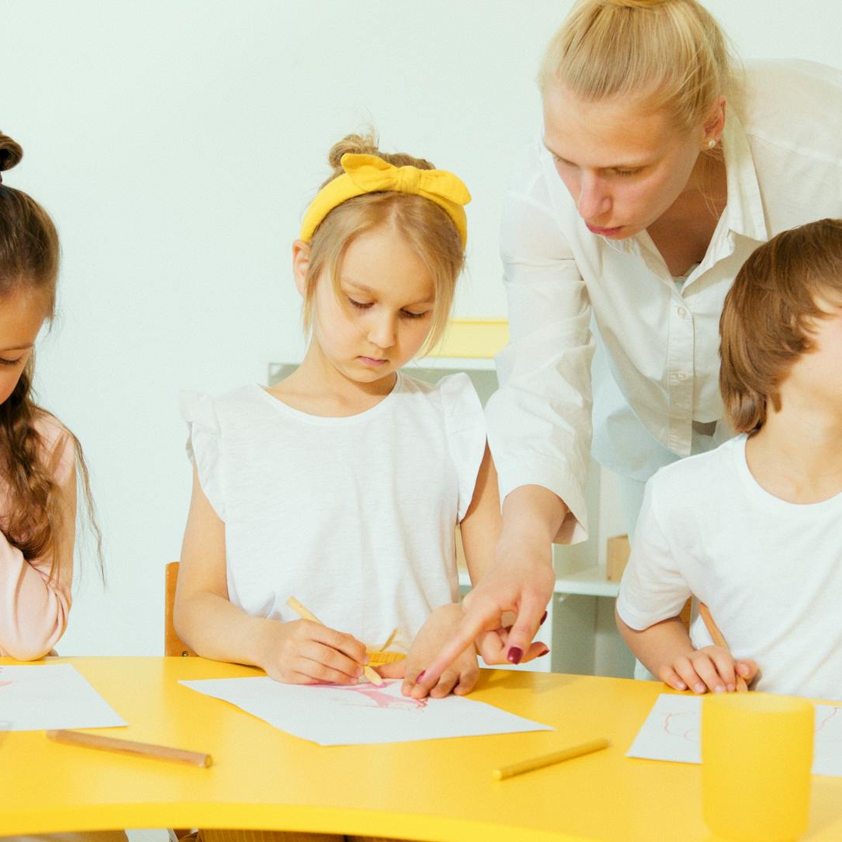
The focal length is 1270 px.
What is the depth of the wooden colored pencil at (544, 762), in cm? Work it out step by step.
Edge pixels: (494, 776), (609, 741)
Real span parallel to the image plane ≈ 8.4 cm
Span in pixels = √((609 - 494)² + (776 - 741)²) = 120 px
Distance = focal length × real span / span in pixels = 1270 × 8.4 / 120 = 88.9 cm
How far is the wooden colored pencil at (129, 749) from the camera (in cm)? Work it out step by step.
Edge pixels: (47, 733), (212, 761)
Real span parallel to the image plane ≈ 12.0 cm
Span in pixels = √((212 - 47)² + (761 - 733)²) = 167 px
Distance = focal length × real span / span in pixels = 1270 × 12.0 / 167 = 91.3 cm
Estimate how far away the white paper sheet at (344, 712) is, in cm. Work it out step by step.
Edge pixels: (183, 682), (550, 728)
Real span parallel to the image plane ≈ 30.5 cm
Span in pixels = √((550 - 183)² + (728 - 682)²) = 370 px
Distance = focal length × real span / span in pixels = 1270 × 30.5 / 370 = 104.7 cm
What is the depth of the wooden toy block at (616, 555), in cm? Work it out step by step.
Edge pixels: (618, 535), (618, 583)
Real span parallel to the image plane ≈ 10.1 cm
Span in pixels = 583 - 535 = 48 px
Distance = focal length × real span / span in pixels = 1270 × 10.1 / 48 = 267.2 cm
